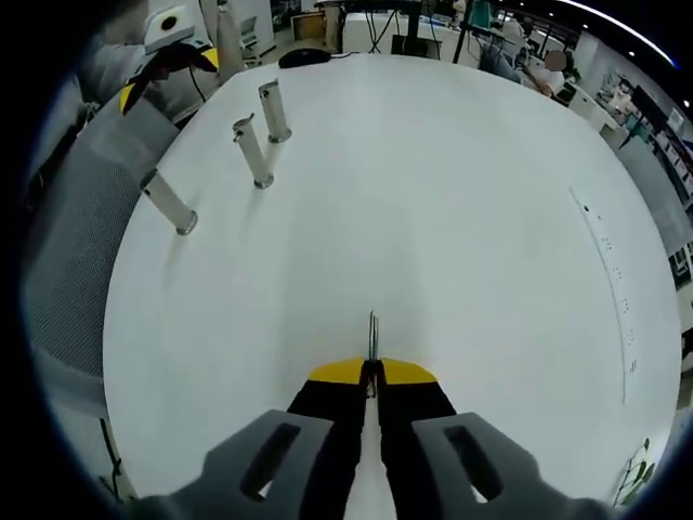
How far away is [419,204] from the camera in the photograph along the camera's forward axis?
17.1cm

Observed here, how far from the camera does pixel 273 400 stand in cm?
11.1

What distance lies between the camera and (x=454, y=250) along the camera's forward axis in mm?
154

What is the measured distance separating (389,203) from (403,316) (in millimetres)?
86

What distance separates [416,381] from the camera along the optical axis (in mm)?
85

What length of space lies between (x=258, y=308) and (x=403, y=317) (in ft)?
0.300

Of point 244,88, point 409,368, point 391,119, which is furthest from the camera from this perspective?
point 244,88

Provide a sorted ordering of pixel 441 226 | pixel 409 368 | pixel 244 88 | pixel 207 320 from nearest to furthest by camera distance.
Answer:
pixel 409 368 < pixel 207 320 < pixel 441 226 < pixel 244 88

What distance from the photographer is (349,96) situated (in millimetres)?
251

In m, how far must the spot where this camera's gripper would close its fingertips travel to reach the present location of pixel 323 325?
0.036

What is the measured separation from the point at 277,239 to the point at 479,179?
0.607 feet

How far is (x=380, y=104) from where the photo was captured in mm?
241

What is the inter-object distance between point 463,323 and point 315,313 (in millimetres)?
93

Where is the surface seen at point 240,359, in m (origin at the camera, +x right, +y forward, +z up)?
(-0.075, 0.121, -0.061)

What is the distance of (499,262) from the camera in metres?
0.151

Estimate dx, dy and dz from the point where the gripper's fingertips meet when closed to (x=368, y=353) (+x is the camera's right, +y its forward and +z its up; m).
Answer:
(0.001, -0.001, 0.009)

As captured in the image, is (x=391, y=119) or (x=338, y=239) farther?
(x=391, y=119)

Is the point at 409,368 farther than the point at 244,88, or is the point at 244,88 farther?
the point at 244,88

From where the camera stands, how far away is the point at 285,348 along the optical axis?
0.411 ft

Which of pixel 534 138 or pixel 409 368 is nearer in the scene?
pixel 409 368

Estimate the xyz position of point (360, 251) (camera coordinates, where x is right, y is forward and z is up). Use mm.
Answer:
(0, 153, 7)

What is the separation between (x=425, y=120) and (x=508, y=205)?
139 mm

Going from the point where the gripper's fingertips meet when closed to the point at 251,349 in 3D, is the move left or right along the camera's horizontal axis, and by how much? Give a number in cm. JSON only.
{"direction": "left", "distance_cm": 7.1}

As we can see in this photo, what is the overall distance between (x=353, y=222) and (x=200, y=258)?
124mm

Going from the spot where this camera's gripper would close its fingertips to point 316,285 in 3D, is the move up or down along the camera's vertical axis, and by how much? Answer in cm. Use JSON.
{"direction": "up", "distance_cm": 4.7}

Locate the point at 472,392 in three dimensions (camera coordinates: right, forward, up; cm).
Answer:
(7.0, 11.3, -8.1)

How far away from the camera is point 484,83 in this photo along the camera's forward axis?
33.0cm
